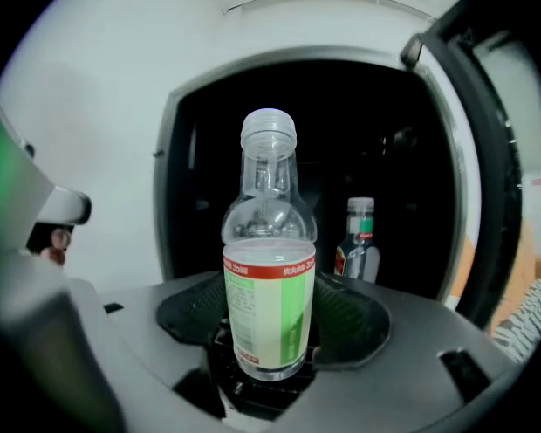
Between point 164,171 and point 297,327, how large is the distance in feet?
0.66

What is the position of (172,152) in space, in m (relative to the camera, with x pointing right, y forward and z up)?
(-0.126, 0.135, 0.081)

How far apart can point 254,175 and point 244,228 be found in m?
0.03

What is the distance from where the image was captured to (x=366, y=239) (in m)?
0.17

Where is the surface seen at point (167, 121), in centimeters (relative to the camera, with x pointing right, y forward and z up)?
(-14.4, 12.8, 12.9)

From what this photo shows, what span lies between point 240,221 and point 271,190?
0.078 feet

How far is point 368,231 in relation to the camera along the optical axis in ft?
0.54

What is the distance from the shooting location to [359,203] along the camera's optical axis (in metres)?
0.17

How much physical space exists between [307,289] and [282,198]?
5.3 centimetres

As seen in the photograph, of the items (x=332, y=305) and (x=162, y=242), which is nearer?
(x=332, y=305)

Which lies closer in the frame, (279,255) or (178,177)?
(279,255)

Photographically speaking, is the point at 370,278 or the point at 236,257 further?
the point at 370,278

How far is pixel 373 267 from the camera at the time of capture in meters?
0.16

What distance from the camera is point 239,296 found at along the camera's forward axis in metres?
0.07

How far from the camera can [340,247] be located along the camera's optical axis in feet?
0.63

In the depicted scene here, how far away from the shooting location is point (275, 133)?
2.78 inches

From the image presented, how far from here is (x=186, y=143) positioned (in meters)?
0.15
